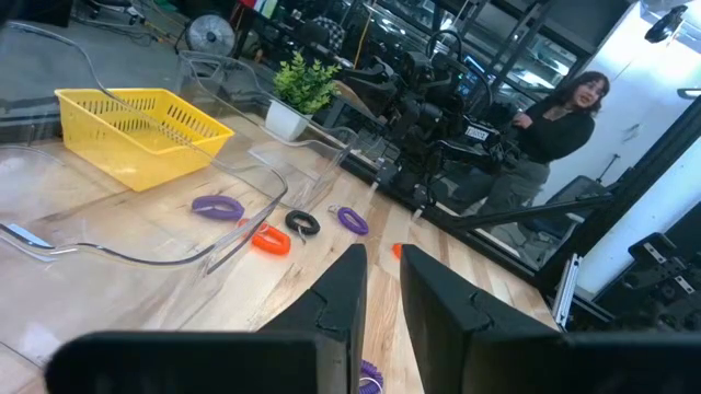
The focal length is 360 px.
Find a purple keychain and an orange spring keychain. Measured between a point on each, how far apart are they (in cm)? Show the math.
Purple keychain: pixel (205, 204), depth ≈ 40.6 cm
Orange spring keychain: pixel (278, 247), depth ≈ 40.0 cm
Difference in the image plane ≈ 9.9 cm
Depth difference = 40.6 − 40.0 = 0.6 cm
Distance = √(difference in the image plane² + depth difference²) = √(9.9² + 0.6²) = 9.9 cm
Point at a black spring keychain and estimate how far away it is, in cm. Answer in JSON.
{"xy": [305, 230], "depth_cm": 46.1}
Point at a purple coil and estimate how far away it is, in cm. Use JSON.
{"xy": [368, 370], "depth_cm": 31.4}
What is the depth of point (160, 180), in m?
0.389
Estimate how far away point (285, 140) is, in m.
0.727
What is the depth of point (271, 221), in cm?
45.1
